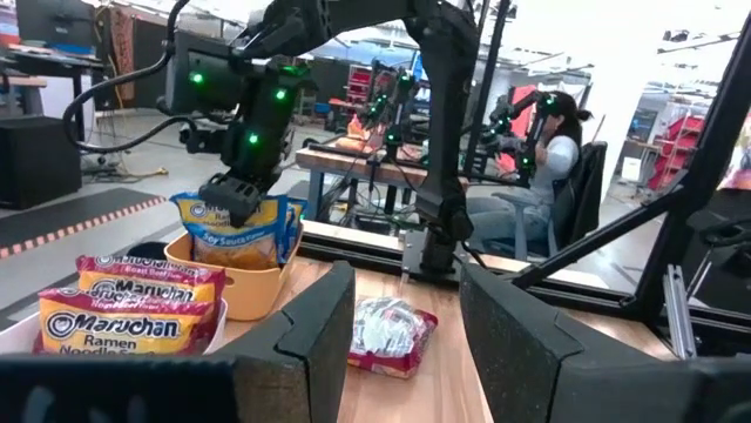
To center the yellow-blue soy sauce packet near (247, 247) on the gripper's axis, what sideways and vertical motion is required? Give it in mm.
left 184, then down 155
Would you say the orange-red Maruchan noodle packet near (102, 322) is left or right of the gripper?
left
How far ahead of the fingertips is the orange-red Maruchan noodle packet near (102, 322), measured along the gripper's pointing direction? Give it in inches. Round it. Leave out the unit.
6
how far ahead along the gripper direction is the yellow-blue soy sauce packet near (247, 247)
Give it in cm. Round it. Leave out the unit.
36
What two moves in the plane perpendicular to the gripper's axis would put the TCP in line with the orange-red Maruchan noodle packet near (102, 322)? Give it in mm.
left 233, then down 130
